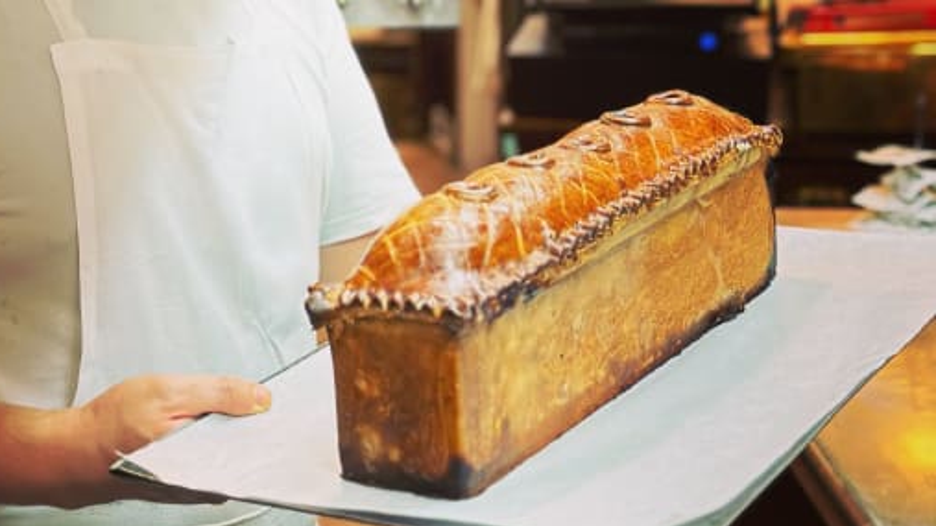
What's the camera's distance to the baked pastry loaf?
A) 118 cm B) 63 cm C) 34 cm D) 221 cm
A
